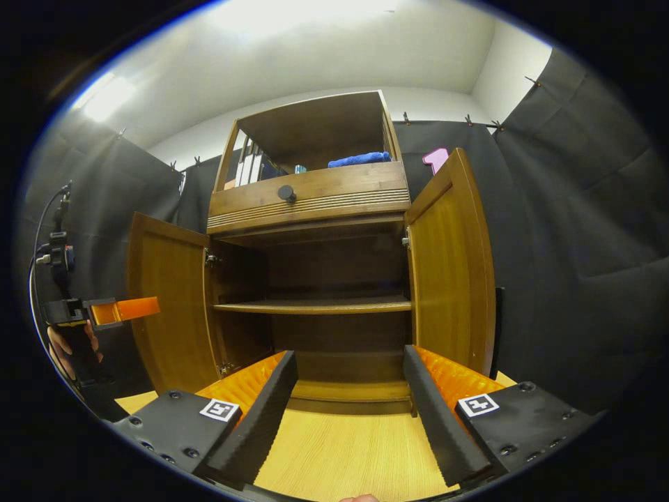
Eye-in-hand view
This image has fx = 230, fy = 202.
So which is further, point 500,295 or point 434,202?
Point 434,202.
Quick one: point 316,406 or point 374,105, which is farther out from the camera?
Point 374,105.
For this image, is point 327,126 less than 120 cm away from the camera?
Yes.
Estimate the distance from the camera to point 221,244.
65.4 cm.
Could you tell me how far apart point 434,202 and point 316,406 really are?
72.1 cm.
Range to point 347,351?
80.9 cm.
